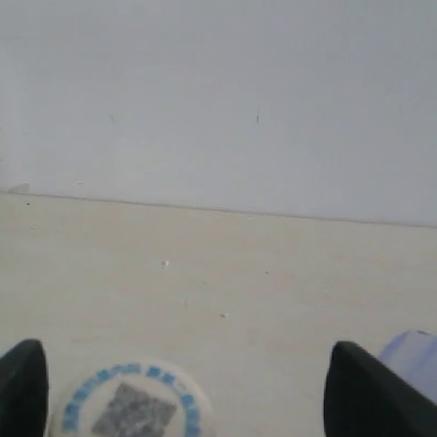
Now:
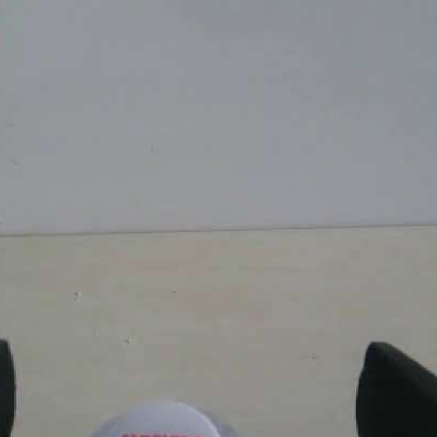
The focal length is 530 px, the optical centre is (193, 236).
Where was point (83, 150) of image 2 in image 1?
[181, 111]
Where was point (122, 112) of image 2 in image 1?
[232, 73]
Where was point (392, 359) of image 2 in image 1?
on the gripper
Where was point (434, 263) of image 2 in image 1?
out of view
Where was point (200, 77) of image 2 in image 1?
[323, 41]
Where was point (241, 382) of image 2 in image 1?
hidden
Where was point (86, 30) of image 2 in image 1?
out of view
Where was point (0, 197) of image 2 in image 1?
[82, 155]
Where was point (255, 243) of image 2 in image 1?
[341, 233]
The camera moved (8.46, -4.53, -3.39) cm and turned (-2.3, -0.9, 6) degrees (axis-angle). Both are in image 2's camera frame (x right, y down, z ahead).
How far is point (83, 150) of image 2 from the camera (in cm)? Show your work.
Same point in image 1: (181, 111)
Lens distortion: small
Without the rotation = (181, 111) rotated by (2.3, 0.9, -6) degrees = (175, 90)
Shift in x = 175 - 83 = 92 px
Pixels from centre = 175 - 193 = -18 px
Depth = (focal length · move right - pixels from centre · move ahead) / shift = (530 · 8.46 - (-18) · (-3.39)) / 92 = (4483.8 - 61.02) / 92 = 4422.78 / 92 = 48.1 cm
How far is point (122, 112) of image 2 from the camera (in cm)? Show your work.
Same point in image 1: (232, 73)
Lens distortion: small
Without the rotation = (232, 73) rotated by (2.3, 0.9, -6) degrees = (222, 46)
Shift in x = 222 - 122 = 100 px
Pixels from centre = 222 - 193 = 29 px
Depth = (focal length · move right - pixels from centre · move ahead) / shift = (530 · 8.46 - 29 · (-3.39)) / 100 = (4483.8 - (-98.31)) / 100 = 4582.11 / 100 = 45.8 cm
